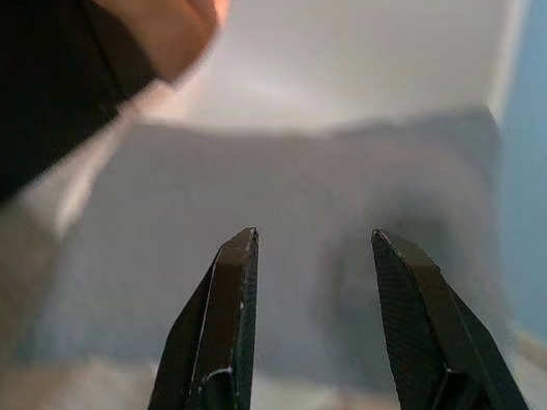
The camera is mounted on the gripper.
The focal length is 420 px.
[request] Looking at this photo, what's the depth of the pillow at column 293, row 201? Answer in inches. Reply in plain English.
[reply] The z-distance from the camera to the pillow at column 293, row 201 is 11.7 inches.
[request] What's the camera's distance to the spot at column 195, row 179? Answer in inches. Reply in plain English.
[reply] From the viewpoint of this photo, the spot at column 195, row 179 is 12.8 inches away.
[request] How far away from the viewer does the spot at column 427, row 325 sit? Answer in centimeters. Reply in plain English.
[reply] Along the camera's viewing axis, the spot at column 427, row 325 is 7.5 centimeters out.
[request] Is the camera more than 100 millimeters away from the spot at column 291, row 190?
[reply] Yes.
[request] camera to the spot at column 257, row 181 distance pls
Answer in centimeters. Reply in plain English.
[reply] Relative to the camera, the spot at column 257, row 181 sits at a depth of 31.5 centimeters.
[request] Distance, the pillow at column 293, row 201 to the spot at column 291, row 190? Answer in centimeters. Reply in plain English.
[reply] The direct distance between the pillow at column 293, row 201 and the spot at column 291, row 190 works out to 1.1 centimeters.
